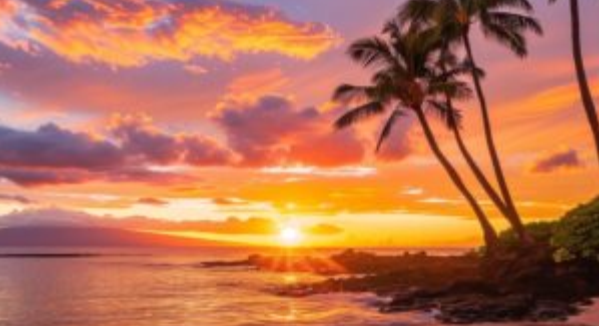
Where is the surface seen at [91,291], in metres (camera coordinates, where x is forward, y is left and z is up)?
(31.50, 10.99, -6.81)

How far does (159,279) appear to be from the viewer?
44080 mm

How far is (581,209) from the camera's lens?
21.0 metres

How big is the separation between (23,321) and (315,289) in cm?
1539

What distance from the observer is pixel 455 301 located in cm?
1874

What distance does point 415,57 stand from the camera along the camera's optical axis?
29.2m

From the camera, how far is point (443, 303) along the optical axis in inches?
741

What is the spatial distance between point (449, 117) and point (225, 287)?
16.0 metres

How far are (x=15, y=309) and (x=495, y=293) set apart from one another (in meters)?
17.2

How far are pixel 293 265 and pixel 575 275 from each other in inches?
1797

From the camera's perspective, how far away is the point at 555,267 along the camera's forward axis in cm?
2044

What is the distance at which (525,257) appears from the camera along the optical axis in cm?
2289

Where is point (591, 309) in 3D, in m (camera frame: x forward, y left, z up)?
(15.88, -7.70, -3.88)

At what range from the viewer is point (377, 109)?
100.0ft

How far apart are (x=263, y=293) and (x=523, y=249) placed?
1267 centimetres

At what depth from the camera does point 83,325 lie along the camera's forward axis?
16827 mm

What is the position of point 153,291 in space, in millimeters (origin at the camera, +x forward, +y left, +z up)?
(31728, 7765, -6850)
